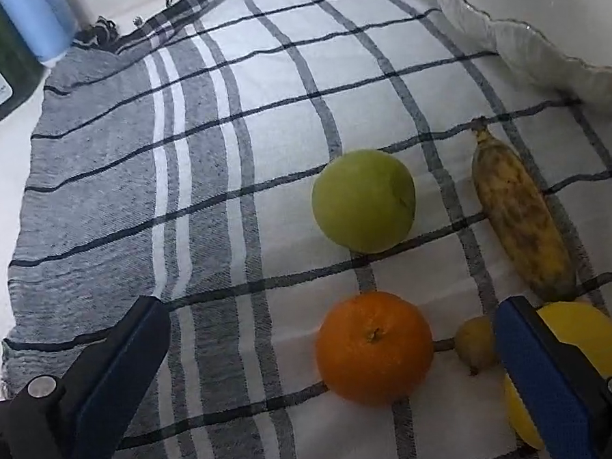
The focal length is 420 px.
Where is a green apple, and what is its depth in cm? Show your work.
Pixel: (364, 195)
Endpoints: (311, 201), (415, 201)
Size in the image = 415 − 311 = 104 px
True size ≈ 4.7 cm
Distance from the camera = focal length × true size / size in the image = 420 × 4.7 / 104 = 19.0 cm
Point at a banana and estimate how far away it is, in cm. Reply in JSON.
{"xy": [512, 201], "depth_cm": 18.6}
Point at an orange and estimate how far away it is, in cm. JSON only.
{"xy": [376, 350], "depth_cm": 14.5}
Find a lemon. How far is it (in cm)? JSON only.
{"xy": [576, 324], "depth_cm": 13.0}
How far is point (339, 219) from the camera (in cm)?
18.1
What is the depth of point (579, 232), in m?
0.19
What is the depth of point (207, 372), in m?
0.18
